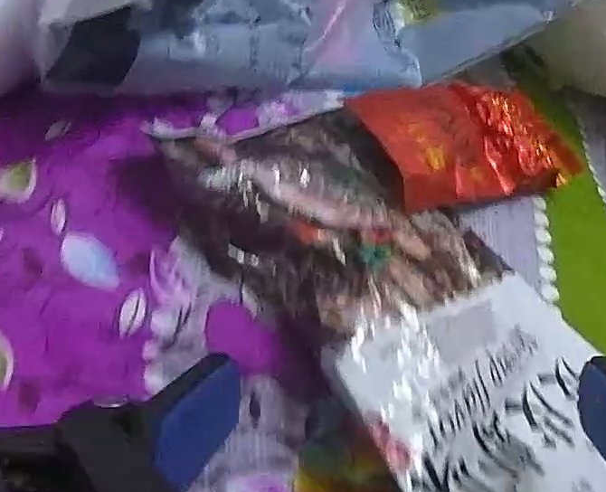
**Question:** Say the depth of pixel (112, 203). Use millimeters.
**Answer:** It's 179 mm away.

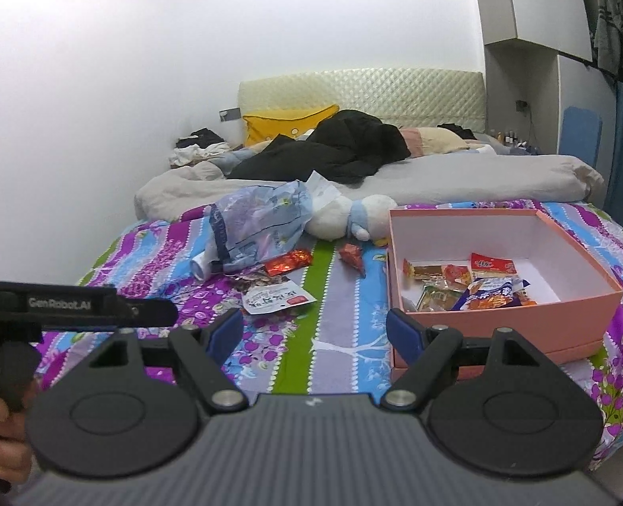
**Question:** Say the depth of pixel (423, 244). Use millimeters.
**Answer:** It's 561 mm away.

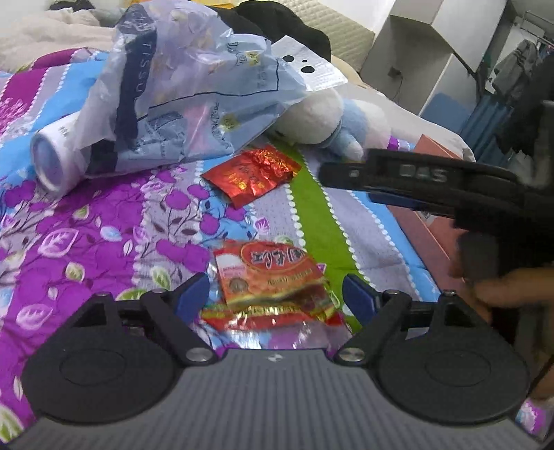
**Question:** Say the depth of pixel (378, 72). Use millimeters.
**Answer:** It's 1847 mm away.

